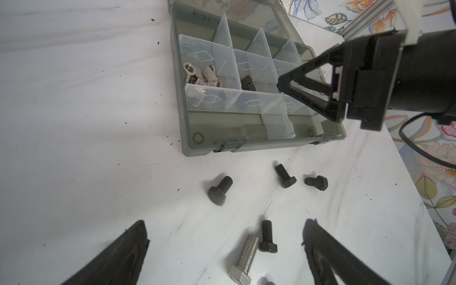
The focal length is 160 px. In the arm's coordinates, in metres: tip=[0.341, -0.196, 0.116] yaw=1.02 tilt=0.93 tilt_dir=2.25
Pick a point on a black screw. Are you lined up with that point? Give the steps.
Black screw: at (268, 238)
Going straight down, the gripper lands at: (185, 220)
Error right in the image ≈ 0.104 m
Error up in the image ≈ -0.022 m
Image right, in the arm's axes = (cos(yaw), sin(yaw)) = (cos(1.02), sin(1.02)) = (0.523, 0.852)
Image up, in the arm's axes = (-sin(yaw), cos(yaw)) = (-0.852, 0.523)
Move = error right × image right + error up × image up = 0.104 × (0.523, 0.852) + (-0.022) × (-0.852, 0.523) = (0.073, 0.077) m
Target = tip + move = (0.341, -0.196) + (0.073, 0.077) = (0.414, -0.119) m
Length of the move = √(0.073² + 0.077²) = 0.106 m
Lined up (within 0.02 m)? 0.106 ≥ 0.02, so no
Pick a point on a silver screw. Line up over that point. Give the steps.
Silver screw: at (244, 259)
Going straight down, the gripper lands at: (185, 220)
Error right in the image ≈ 0.068 m
Error up in the image ≈ -0.039 m
Image right, in the arm's axes = (cos(yaw), sin(yaw)) = (cos(1.02), sin(1.02)) = (0.523, 0.852)
Image up, in the arm's axes = (-sin(yaw), cos(yaw)) = (-0.852, 0.523)
Move = error right × image right + error up × image up = 0.068 × (0.523, 0.852) + (-0.039) × (-0.852, 0.523) = (0.069, 0.038) m
Target = tip + move = (0.341, -0.196) + (0.069, 0.038) = (0.410, -0.158) m
Length of the move = √(0.069² + 0.038²) = 0.079 m
Lined up before the move (within 0.02 m)? 0.079 ≥ 0.02, so no
